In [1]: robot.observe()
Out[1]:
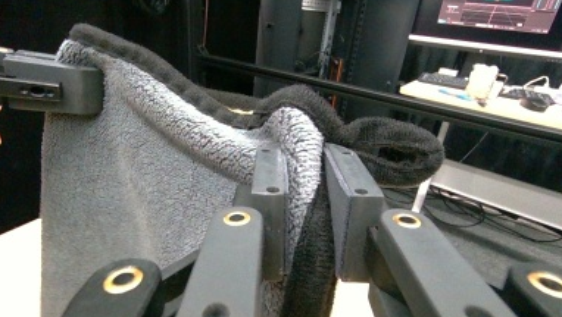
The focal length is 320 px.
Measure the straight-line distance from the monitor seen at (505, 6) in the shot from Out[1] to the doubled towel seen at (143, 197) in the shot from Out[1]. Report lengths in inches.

58.5 inches

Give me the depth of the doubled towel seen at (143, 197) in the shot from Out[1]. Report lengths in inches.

6.3 inches

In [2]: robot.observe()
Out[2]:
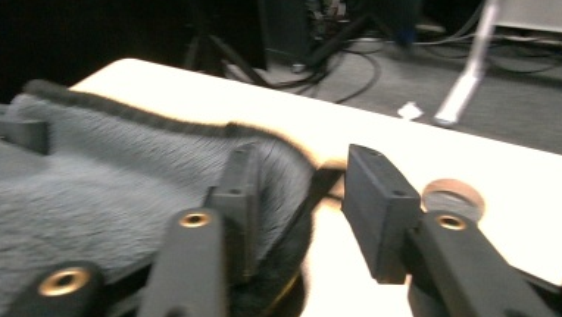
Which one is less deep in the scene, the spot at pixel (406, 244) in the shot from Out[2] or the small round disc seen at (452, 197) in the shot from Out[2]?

The spot at pixel (406, 244) in the shot from Out[2]

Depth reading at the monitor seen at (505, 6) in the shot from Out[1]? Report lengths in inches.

46.7 inches

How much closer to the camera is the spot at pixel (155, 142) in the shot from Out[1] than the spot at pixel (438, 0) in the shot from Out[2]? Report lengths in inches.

56.9 inches

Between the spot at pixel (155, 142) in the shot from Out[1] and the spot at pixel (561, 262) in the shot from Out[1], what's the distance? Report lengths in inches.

75.8 inches

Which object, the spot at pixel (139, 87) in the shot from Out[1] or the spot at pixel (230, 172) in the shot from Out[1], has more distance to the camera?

The spot at pixel (139, 87) in the shot from Out[1]

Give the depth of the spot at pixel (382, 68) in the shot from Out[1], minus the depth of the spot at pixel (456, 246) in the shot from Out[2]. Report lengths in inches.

55.4 inches

